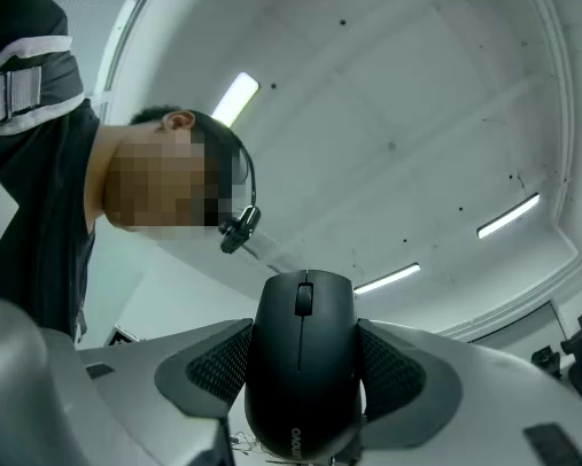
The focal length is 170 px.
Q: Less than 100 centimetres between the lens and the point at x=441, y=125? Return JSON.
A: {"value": false}
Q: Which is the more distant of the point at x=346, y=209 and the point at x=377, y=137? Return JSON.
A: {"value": "point at x=346, y=209"}
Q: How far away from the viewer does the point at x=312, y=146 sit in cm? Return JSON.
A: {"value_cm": 205}
